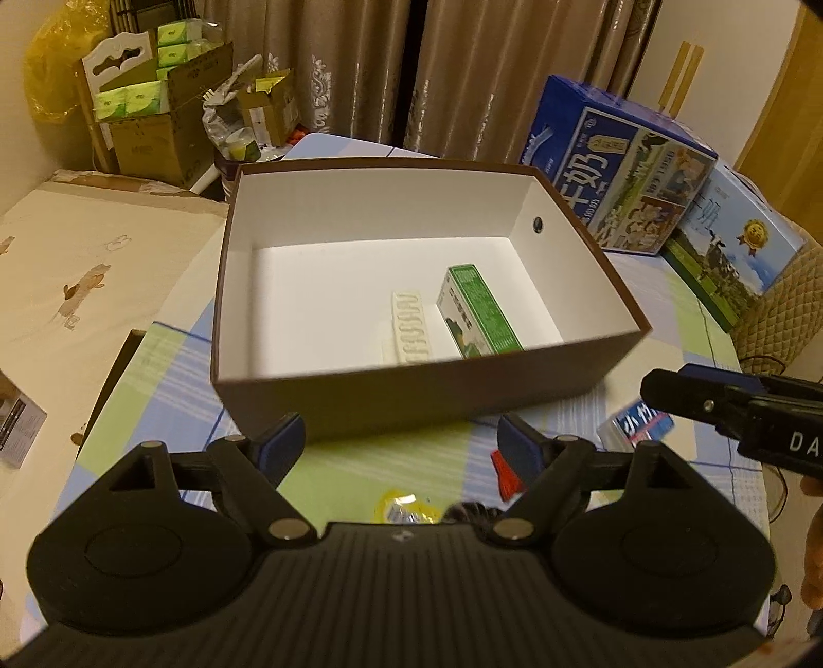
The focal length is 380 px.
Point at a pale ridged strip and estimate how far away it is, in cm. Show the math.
Location: (412, 329)
Edge pixels: (392, 329), (425, 324)
Size in pixels = sqrt((425 - 392)^2 + (329 - 324)^2) = 33 px
Real size: about 3.0 cm
Depth = focal length * real size / size in pixels = 380 * 3.0 / 33 = 34.5 cm
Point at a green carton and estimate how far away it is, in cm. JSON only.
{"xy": [481, 319], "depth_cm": 34.4}
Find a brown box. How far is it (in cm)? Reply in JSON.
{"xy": [412, 391], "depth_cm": 25.9}
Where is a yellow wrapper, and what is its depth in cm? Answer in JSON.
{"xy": [406, 506], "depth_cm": 28.2}
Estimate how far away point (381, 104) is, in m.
1.346
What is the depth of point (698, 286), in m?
0.516
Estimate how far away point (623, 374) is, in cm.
40.2
